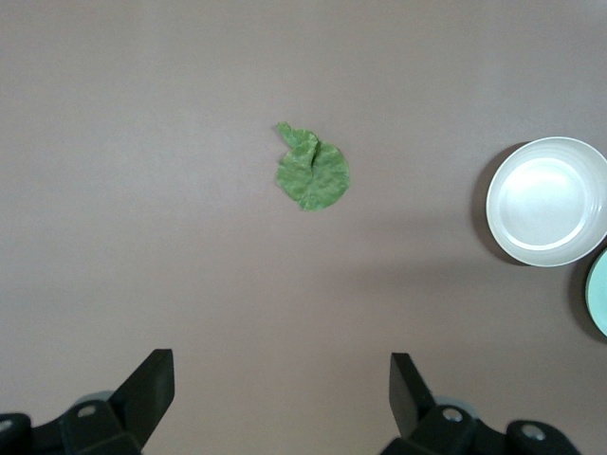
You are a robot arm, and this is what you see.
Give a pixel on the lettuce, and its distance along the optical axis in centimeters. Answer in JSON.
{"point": [313, 172], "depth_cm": 58}
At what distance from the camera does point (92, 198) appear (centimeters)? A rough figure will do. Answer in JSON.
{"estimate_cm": 59}
